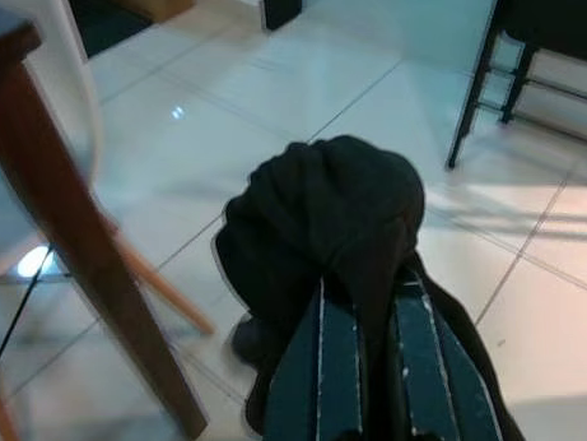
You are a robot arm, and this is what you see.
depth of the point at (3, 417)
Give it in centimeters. That's 79.7cm.
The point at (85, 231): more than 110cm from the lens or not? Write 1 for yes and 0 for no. 0
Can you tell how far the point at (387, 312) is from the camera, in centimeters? About 8.5cm from the camera.
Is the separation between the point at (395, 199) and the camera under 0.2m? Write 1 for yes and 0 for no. 1
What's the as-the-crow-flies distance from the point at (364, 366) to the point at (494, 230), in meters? roughly 1.094m
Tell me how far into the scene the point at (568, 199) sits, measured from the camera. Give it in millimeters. Looks like 1126mm.
